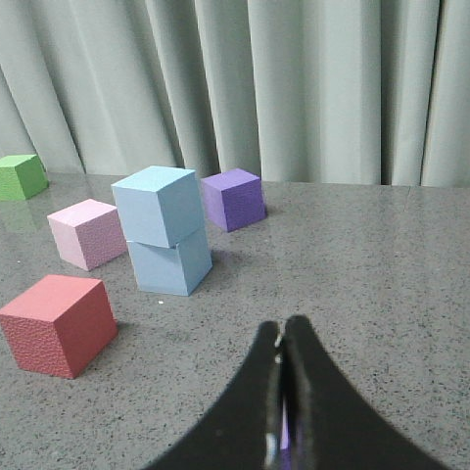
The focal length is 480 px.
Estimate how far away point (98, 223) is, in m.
0.569
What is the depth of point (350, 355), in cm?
40.2
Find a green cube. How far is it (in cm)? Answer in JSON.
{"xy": [16, 176], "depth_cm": 79.5}
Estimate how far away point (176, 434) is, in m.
0.347
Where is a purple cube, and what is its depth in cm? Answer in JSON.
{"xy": [231, 193], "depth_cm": 61.5}
